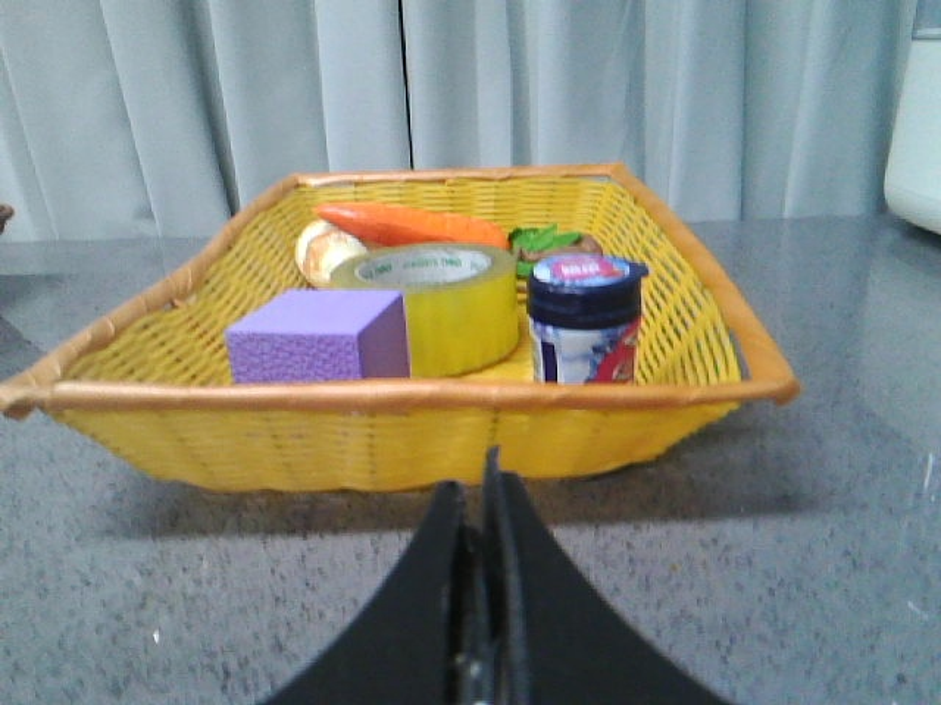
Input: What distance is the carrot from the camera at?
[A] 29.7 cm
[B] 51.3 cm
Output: B
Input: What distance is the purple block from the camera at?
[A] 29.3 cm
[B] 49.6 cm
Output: A
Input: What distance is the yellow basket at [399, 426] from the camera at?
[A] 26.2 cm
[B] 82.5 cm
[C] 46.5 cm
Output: A
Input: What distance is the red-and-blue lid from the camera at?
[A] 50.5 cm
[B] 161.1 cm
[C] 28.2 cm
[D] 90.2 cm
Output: C
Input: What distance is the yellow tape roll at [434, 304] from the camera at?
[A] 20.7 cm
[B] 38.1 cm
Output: B
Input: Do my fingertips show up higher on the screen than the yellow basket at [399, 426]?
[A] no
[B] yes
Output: A
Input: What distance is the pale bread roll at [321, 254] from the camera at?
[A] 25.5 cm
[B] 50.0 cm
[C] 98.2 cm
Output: B
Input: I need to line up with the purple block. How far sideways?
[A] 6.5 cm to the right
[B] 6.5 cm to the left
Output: B
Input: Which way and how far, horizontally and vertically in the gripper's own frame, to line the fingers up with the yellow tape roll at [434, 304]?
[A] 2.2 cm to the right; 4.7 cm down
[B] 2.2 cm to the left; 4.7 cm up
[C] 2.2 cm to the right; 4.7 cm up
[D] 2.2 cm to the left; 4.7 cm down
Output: D
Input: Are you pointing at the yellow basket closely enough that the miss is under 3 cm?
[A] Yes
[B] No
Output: B
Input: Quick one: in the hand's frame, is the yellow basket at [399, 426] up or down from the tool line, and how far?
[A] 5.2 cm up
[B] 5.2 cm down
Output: B
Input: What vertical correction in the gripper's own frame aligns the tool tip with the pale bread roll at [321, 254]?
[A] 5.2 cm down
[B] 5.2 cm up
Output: A
